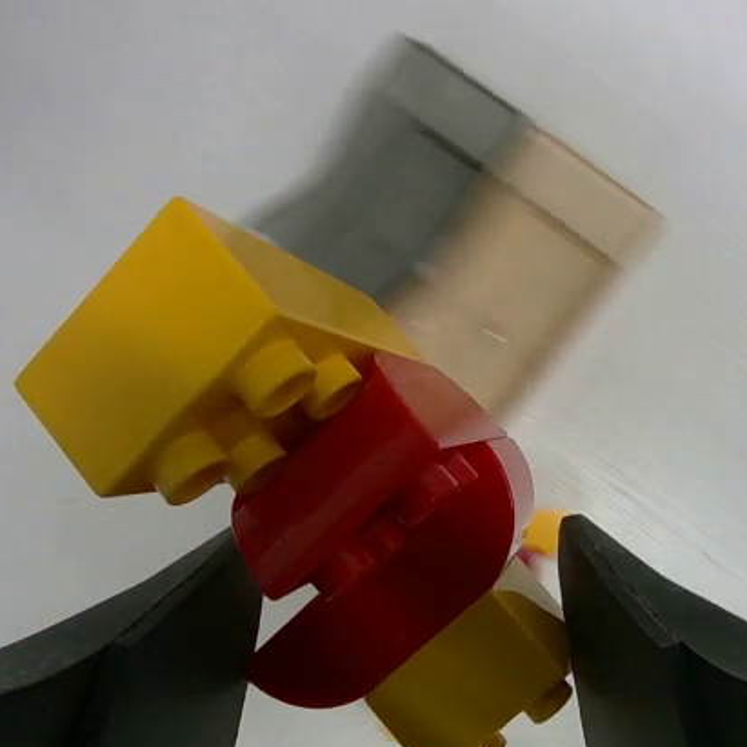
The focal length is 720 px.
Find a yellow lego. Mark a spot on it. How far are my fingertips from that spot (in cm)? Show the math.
Where the fingertips would meet: at (412, 534), depth ≈ 14.9 cm
Yellow lego: at (166, 382), depth ≈ 8.5 cm
Forward = object depth − fingertip depth = 8.5 − 14.9 = -6.4 cm
Right of the fingertips ≈ -2.7 cm
Down from the fingertips ≈ -2.6 cm
Distance = √(forward² + right² + down²) = √((-6.4)² + (-2.7)² + (-2.6)²) = 7.4 cm
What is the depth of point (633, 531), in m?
0.394
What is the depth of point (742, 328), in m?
0.406
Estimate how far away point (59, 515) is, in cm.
40.1
